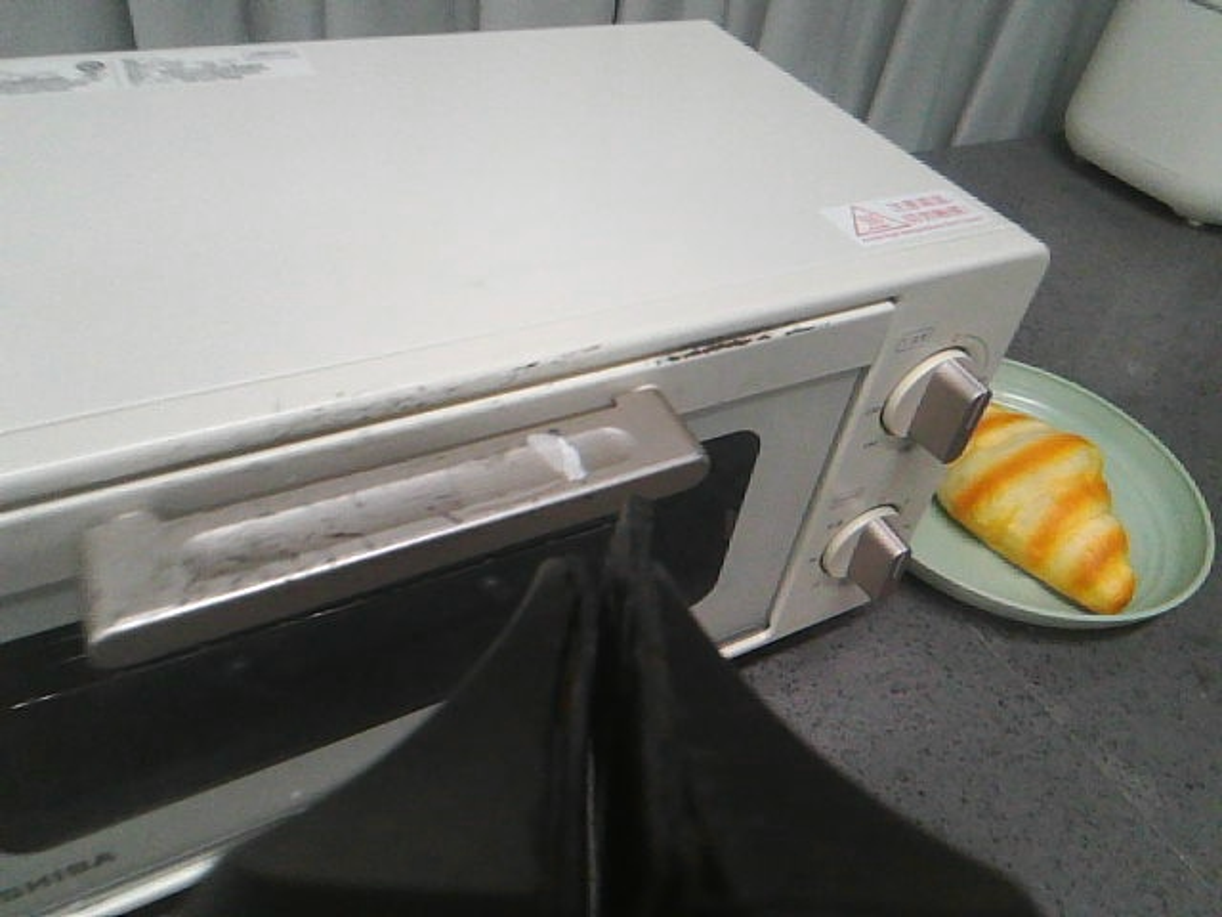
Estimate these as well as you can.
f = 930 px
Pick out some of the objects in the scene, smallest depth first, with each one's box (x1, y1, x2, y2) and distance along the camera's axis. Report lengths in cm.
1. white appliance: [0, 23, 1046, 917]; 21.2 cm
2. bread: [938, 405, 1136, 613]; 44.9 cm
3. green plate: [911, 361, 1214, 629]; 49.2 cm
4. white appliance: [1065, 0, 1222, 224]; 77.4 cm

